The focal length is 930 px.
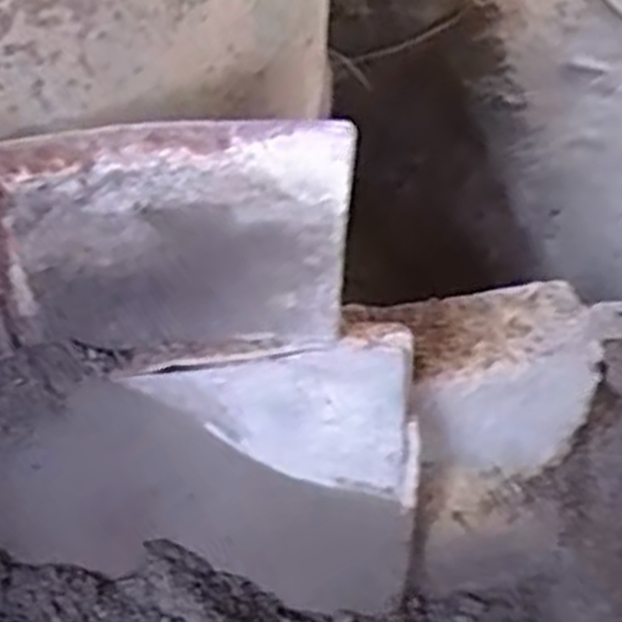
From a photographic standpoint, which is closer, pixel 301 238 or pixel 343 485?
pixel 301 238

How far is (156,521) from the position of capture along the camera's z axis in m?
1.24

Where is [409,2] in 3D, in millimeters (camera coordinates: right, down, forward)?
(224, -692, 2213)

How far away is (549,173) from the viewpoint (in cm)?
198.4

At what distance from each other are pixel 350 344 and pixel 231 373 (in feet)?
0.50

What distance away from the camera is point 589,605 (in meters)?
1.43

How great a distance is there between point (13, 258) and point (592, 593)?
1.01 metres

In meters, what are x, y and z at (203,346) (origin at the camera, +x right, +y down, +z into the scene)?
(-0.132, 0.045, 1.146)

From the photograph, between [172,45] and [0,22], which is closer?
[0,22]

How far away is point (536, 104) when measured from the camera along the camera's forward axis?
7.058ft

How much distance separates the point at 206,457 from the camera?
120.9 cm

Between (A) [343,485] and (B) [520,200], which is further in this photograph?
(B) [520,200]

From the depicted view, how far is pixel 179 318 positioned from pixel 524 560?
72.3 centimetres

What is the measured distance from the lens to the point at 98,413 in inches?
44.76

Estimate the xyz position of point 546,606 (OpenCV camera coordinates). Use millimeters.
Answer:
(380, 477, 1452)

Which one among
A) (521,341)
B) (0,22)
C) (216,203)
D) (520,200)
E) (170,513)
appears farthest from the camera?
(520,200)

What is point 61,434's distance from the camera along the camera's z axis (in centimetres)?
114.3

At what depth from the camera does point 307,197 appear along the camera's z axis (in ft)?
3.31

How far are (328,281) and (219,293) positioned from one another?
129mm

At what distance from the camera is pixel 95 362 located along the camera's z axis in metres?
1.10

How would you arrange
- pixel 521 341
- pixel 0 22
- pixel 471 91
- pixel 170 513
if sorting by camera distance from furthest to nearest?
pixel 471 91 > pixel 521 341 > pixel 170 513 > pixel 0 22

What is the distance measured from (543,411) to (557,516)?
201 mm

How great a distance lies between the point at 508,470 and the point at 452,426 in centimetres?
15.8
